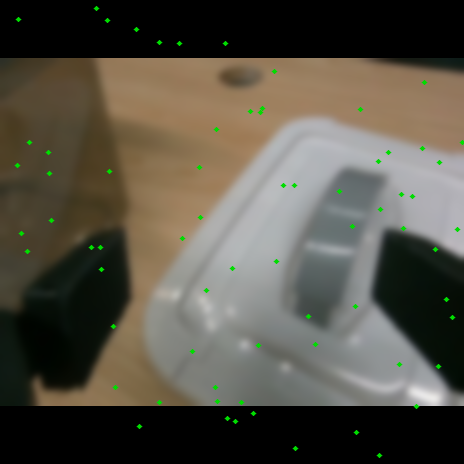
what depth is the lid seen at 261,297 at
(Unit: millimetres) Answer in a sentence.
Seen from the camera, the lid seen at 261,297 lies at a depth of 184 mm.
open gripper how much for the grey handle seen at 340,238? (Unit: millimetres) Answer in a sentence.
To grasp the grey handle seen at 340,238, the gripper must open about 26 mm.
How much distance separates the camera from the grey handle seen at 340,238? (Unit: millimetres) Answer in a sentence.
Relative to the camera, the grey handle seen at 340,238 sits at a depth of 157 mm.
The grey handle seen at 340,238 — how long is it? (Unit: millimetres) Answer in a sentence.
In real life, the grey handle seen at 340,238 is about 91 mm long.
